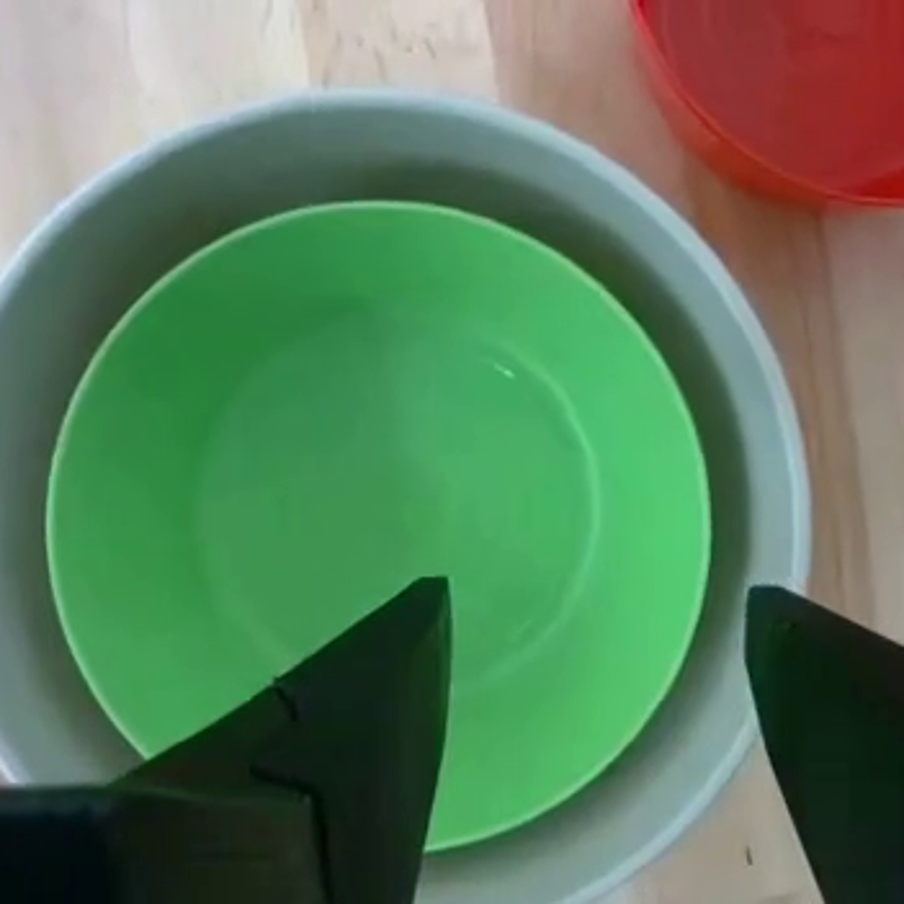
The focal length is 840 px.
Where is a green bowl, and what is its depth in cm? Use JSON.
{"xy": [377, 410], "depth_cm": 19.6}
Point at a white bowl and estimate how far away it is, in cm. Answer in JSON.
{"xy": [307, 150], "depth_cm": 14.2}
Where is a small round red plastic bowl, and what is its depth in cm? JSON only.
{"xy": [846, 101], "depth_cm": 21.4}
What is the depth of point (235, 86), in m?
0.203
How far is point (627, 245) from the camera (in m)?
0.154
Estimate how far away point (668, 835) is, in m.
0.147
